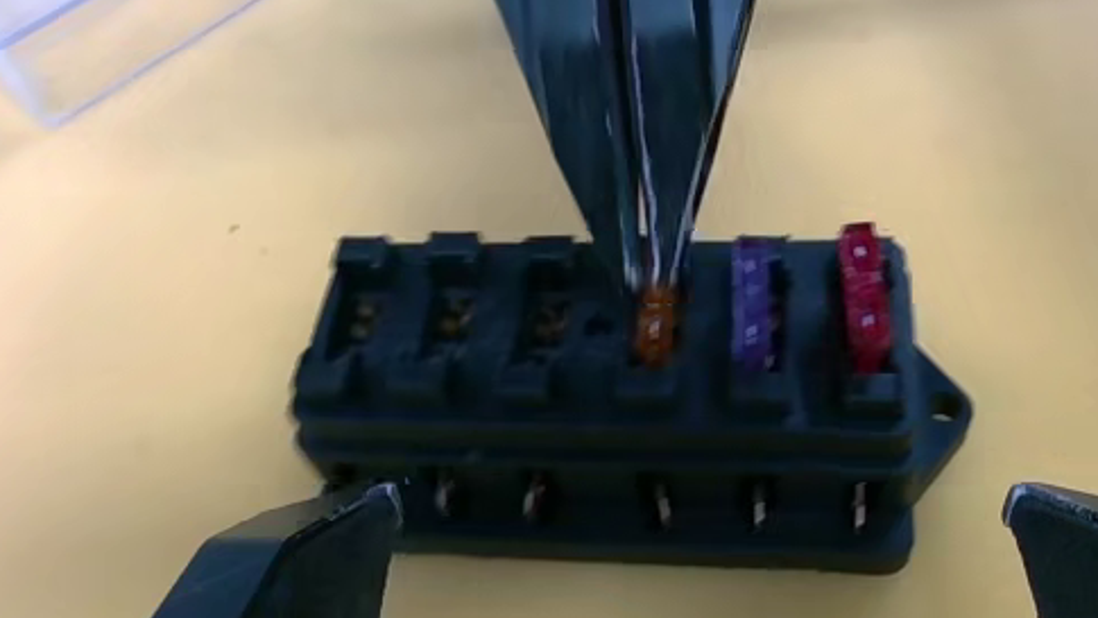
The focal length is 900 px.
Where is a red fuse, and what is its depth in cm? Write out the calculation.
Location: (868, 299)
Edges: (857, 222), (873, 371)
Apparent size = √((873 − 857)² + (371 − 222)²) = 150 px
Physical size ≈ 2.1 cm
Distance from the camera = focal length × physical size ÷ apparent size = 900 × 2.1 ÷ 150 = 12.6 cm
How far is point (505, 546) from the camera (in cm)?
13.9
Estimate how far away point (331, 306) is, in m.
0.139
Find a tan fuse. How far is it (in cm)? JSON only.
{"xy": [659, 322], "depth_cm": 12.1}
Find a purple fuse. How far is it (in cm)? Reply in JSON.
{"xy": [761, 290], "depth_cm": 12.5}
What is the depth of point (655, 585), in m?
0.139
